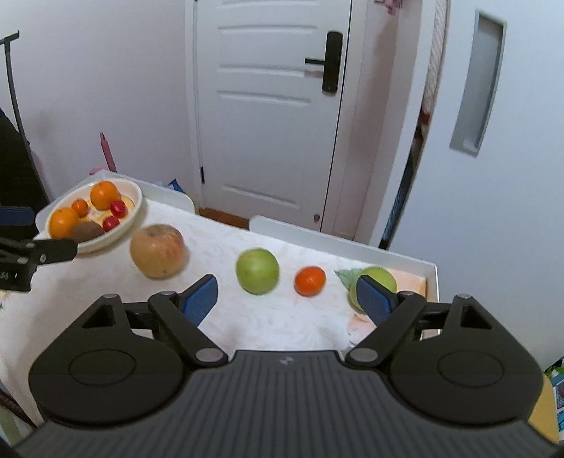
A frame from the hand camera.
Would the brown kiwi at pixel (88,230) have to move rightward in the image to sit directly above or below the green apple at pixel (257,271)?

yes

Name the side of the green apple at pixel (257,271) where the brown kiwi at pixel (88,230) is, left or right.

left

